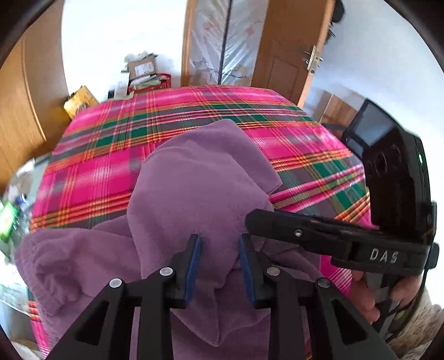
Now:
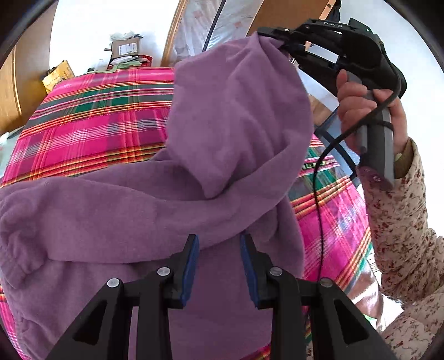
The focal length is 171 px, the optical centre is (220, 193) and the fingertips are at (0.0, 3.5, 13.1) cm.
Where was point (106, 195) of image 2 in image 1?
[128, 243]
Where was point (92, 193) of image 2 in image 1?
[116, 242]
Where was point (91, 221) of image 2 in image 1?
[117, 263]
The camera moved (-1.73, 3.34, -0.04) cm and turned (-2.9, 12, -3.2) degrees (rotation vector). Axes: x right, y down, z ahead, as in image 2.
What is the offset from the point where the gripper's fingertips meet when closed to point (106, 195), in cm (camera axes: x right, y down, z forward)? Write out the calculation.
Same point in image 1: (128, 243)
Lens distortion: too large to triangulate
Depth by eye ~ 12.9 cm
Right of the camera ~ -10.3 cm
Down from the camera ~ 0.1 cm
From the fingertips = (right, down, depth) - fingertips = (-10.3, 0.1, 12.9) - (0.0, 3.5, 13.1) = (-10.3, -3.4, -0.2) cm
Between the fingers? no
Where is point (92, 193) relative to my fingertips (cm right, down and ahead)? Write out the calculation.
Same point in image 1: (116, 242)
Lens distortion: too large to triangulate
Depth by eye ~ 12.2 cm
Right of the camera ~ -11.6 cm
Down from the camera ~ 0.0 cm
From the fingertips = (right, down, depth) - fingertips = (-11.6, 0.0, 12.2) - (0.0, 3.5, 13.1) = (-11.6, -3.5, -0.9) cm
Between the fingers? no
